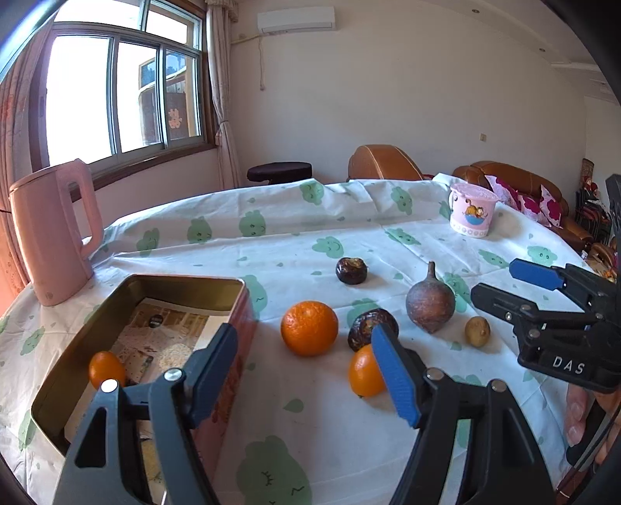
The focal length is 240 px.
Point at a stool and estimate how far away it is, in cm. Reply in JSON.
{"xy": [280, 172], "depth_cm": 189.6}
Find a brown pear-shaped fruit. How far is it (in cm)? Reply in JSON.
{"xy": [430, 307], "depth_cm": 17.9}
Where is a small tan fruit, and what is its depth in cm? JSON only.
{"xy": [477, 331], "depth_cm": 16.4}
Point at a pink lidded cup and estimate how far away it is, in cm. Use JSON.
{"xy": [472, 210], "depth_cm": 34.0}
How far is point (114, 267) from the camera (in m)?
0.306
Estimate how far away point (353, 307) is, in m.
0.231
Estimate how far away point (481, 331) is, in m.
0.162
